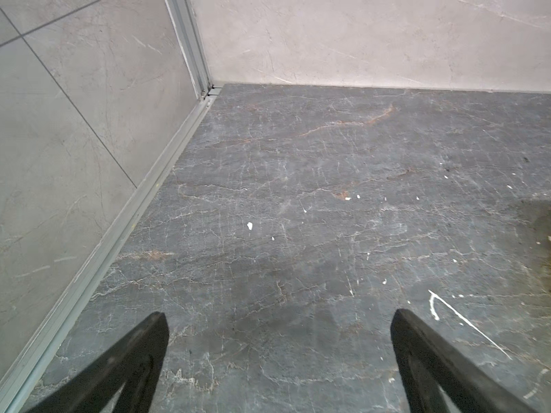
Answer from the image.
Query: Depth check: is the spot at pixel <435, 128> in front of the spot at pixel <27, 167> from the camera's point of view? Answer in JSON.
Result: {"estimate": false}
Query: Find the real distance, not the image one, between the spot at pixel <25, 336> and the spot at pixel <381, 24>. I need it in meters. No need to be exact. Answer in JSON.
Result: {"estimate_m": 0.66}
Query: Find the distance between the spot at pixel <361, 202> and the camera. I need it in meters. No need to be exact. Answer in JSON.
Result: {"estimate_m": 0.29}
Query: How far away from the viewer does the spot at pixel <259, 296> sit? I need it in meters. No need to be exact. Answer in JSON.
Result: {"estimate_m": 0.24}
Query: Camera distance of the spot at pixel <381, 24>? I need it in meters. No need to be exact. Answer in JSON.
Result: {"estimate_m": 0.40}
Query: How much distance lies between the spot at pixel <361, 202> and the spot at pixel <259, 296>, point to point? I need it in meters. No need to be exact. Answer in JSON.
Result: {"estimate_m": 0.17}
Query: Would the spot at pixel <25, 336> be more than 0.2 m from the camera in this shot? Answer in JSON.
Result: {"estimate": true}
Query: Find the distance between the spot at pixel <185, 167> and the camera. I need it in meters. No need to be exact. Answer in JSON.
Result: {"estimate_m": 0.36}
